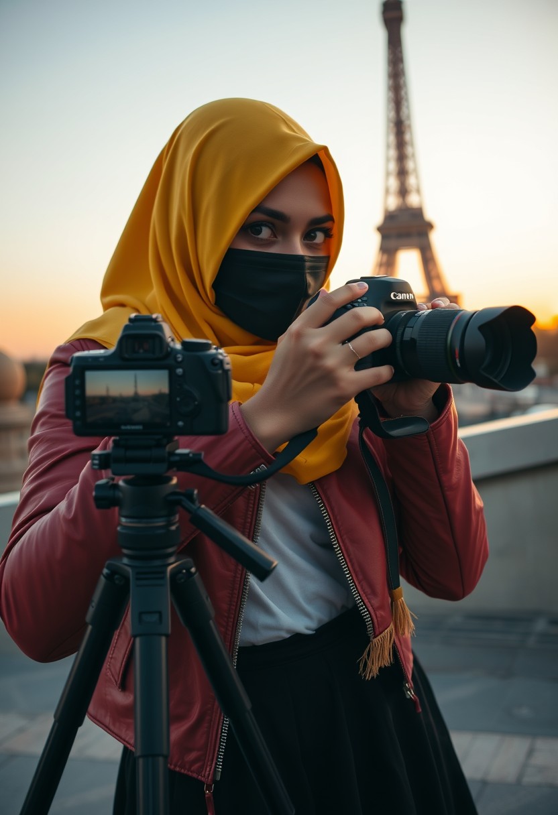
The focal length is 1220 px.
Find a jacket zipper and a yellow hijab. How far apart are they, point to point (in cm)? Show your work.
Jacket zipper: pixel (238, 632), depth ≈ 122.5 cm
Yellow hijab: pixel (202, 236), depth ≈ 137.8 cm
Offset across the image ≈ 42.2 cm
Depth offset = 137.8 - 122.5 = 15.3 cm
Total distance = sqrt(offset across the image^2 + depth offset^2) = sqrt(42.2^2 + 15.3^2) = 44.9 cm
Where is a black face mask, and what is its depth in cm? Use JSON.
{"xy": [267, 289], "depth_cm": 136.3}
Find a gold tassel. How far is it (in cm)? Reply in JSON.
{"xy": [377, 655], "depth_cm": 128.6}
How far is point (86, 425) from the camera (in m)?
1.071
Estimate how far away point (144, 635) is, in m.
1.040
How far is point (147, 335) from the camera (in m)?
1.060
